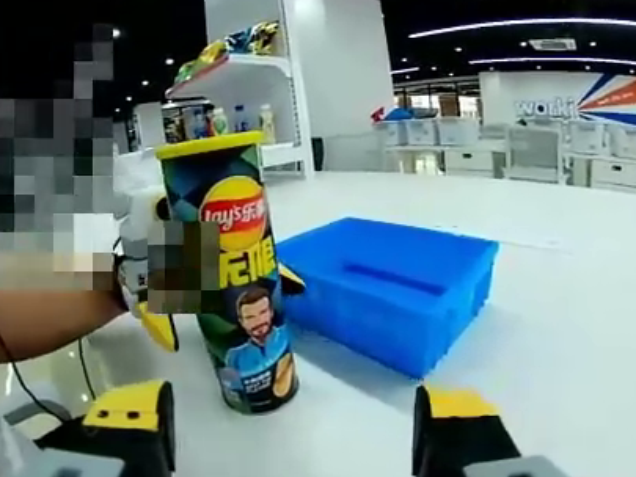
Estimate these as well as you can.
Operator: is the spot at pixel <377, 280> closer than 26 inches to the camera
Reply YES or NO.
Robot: YES
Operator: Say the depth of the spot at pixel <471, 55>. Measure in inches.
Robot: 200.3 inches
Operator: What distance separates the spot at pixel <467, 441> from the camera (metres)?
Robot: 0.068 metres
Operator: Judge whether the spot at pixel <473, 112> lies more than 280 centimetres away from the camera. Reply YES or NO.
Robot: YES
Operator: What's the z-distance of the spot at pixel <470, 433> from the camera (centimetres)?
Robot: 7.1 centimetres
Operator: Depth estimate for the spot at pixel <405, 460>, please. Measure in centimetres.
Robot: 17.9 centimetres
